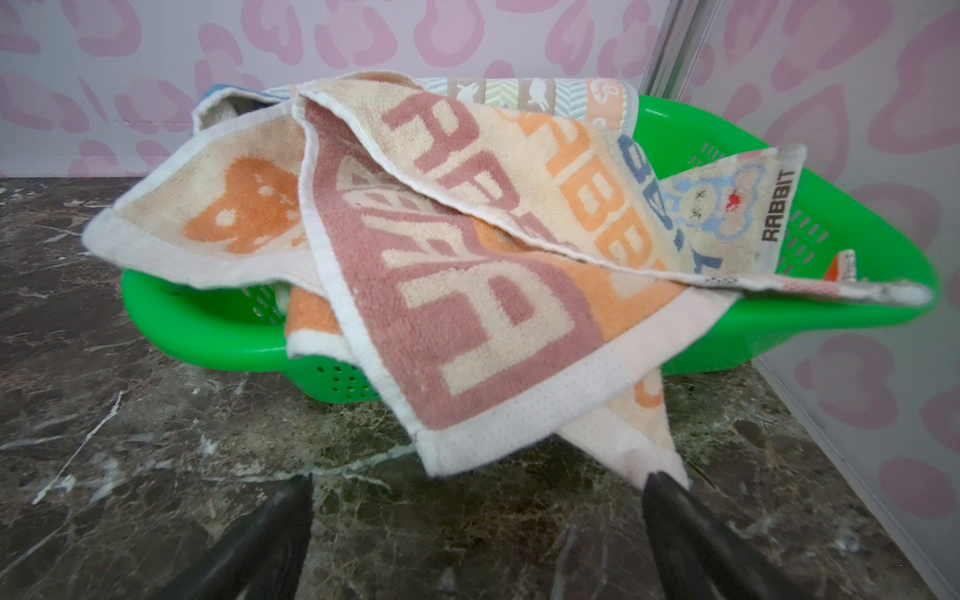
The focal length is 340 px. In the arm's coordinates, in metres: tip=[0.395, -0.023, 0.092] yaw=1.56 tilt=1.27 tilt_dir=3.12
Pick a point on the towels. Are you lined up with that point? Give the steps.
Towels: at (468, 290)
Spot straight below the gripper: (465, 560)
Offset right in the image ≈ -0.003 m
Offset up in the image ≈ 0.042 m
Image right, in the arm's axes = (cos(yaw), sin(yaw)) = (cos(1.56), sin(1.56)) = (0.011, 1.000)
Image up, in the arm's axes = (-sin(yaw), cos(yaw)) = (-1.000, 0.011)
Move = offset right · image right + offset up · image up = -0.003 · (0.011, 1.000) + 0.042 · (-1.000, 0.011) = (-0.042, -0.003) m
Target = tip + move = (0.395, -0.023) + (-0.042, -0.003) = (0.353, -0.026) m
Distance to move = √((-0.042)² + (-0.003)²) = 0.042 m
Lined up (within 0.02 m)? 0.042 ≥ 0.02, so no
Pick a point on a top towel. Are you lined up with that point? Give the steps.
Top towel: at (545, 171)
Spot straight below the gripper: (465, 560)
Offset right in the image ≈ 0.042 m
Offset up in the image ≈ 0.159 m
Image right, in the arm's axes = (cos(yaw), sin(yaw)) = (cos(1.56), sin(1.56)) = (0.011, 1.000)
Image up, in the arm's axes = (-sin(yaw), cos(yaw)) = (-1.000, 0.011)
Move = offset right · image right + offset up · image up = 0.042 · (0.011, 1.000) + 0.159 · (-1.000, 0.011) = (-0.159, 0.044) m
Target = tip + move = (0.395, -0.023) + (-0.159, 0.044) = (0.236, 0.021) m
Distance to move = √((-0.159)² + 0.044²) = 0.165 m
Lined up (within 0.02 m)? 0.165 ≥ 0.02, so no
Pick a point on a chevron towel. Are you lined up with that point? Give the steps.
Chevron towel: at (499, 94)
Spot straight below the gripper: (465, 560)
Offset right in the image ≈ 0.022 m
Offset up in the image ≈ 0.296 m
Image right, in the arm's axes = (cos(yaw), sin(yaw)) = (cos(1.56), sin(1.56)) = (0.011, 1.000)
Image up, in the arm's axes = (-sin(yaw), cos(yaw)) = (-1.000, 0.011)
Move = offset right · image right + offset up · image up = 0.022 · (0.011, 1.000) + 0.296 · (-1.000, 0.011) = (-0.296, 0.025) m
Target = tip + move = (0.395, -0.023) + (-0.296, 0.025) = (0.099, 0.002) m
Distance to move = √((-0.296)² + 0.025²) = 0.297 m
Lined up (within 0.02 m)? 0.297 ≥ 0.02, so no
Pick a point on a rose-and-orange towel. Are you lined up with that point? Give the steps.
Rose-and-orange towel: at (468, 333)
Spot straight below the gripper: (465, 560)
Offset right in the image ≈ -0.003 m
Offset up in the image ≈ 0.030 m
Image right, in the arm's axes = (cos(yaw), sin(yaw)) = (cos(1.56), sin(1.56)) = (0.011, 1.000)
Image up, in the arm's axes = (-sin(yaw), cos(yaw)) = (-1.000, 0.011)
Move = offset right · image right + offset up · image up = -0.003 · (0.011, 1.000) + 0.030 · (-1.000, 0.011) = (-0.030, -0.003) m
Target = tip + move = (0.395, -0.023) + (-0.030, -0.003) = (0.365, -0.026) m
Distance to move = √((-0.030)² + (-0.003)²) = 0.030 m
Lined up (within 0.02 m)? 0.030 ≥ 0.02, so no
